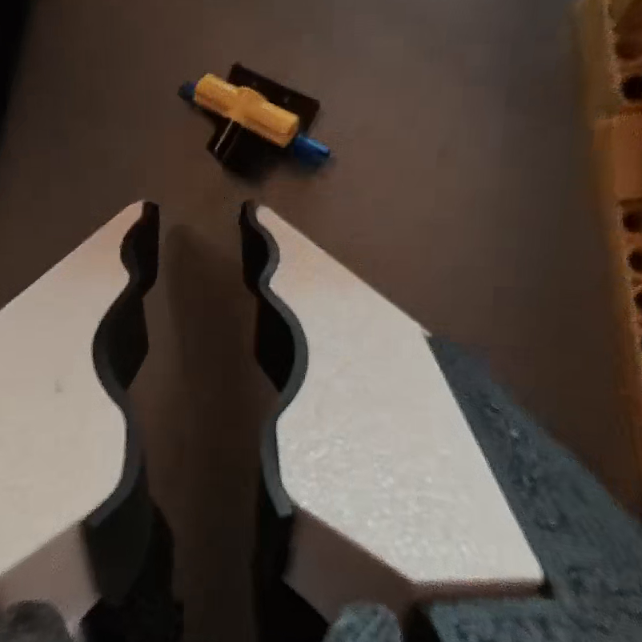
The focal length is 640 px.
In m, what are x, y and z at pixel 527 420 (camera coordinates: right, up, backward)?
(0.024, -0.012, -0.088)

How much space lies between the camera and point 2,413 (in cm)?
7.7

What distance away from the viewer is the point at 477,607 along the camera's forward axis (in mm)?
67

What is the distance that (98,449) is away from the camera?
7.5 centimetres

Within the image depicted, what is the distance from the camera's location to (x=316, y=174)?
0.500 ft

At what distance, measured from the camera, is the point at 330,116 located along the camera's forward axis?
0.502 ft

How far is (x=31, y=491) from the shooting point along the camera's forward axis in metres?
0.07

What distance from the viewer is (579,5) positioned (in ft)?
0.49

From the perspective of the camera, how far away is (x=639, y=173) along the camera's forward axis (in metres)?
0.14

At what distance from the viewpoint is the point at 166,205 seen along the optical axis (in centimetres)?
15.5

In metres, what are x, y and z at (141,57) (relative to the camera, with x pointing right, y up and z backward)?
(-0.048, 0.069, -0.158)

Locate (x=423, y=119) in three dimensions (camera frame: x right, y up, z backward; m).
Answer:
(0.022, 0.047, -0.151)
